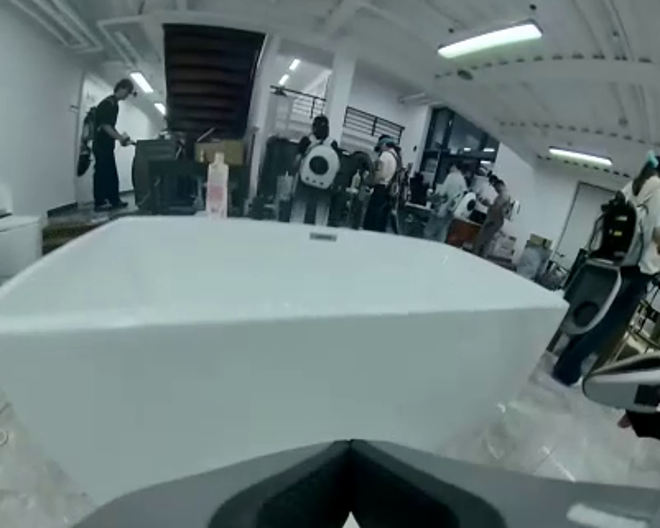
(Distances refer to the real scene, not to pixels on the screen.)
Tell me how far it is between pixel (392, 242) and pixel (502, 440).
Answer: I get 97.5 centimetres.
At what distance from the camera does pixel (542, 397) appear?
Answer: Depth: 95.4 centimetres.
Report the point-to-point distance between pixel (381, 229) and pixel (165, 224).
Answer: approx 280.5 centimetres
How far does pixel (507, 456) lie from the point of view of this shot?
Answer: 61.7 centimetres from the camera.
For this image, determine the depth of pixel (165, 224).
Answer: 79.1 centimetres or so.
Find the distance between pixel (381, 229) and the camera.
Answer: Pixel (381, 229) sits about 329.3 centimetres away.
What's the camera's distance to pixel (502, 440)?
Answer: Roughly 69.5 centimetres.
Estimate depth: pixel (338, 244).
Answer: About 99.7 centimetres from the camera.
